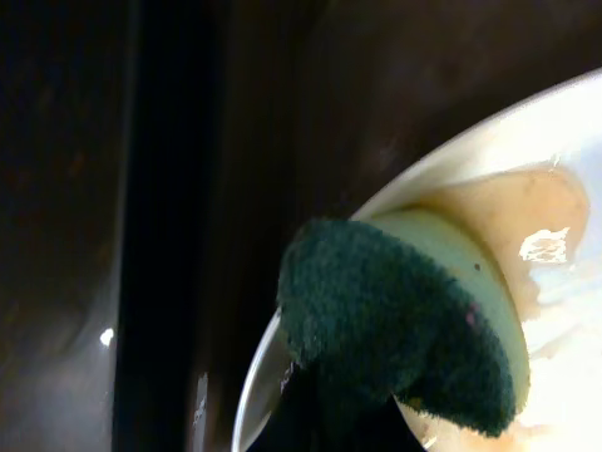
(1) distance camera the green-and-yellow sponge at (405, 329)
(in mm)
Write 'None' for anything that's not in the picture.
Solution: The camera is 75 mm from the green-and-yellow sponge at (405, 329).
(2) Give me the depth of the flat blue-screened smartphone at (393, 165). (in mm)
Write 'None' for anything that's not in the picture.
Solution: None
(3) Tell me the distance between the camera and the spot at (269, 289). (in mm)
Solution: The camera is 98 mm from the spot at (269, 289).
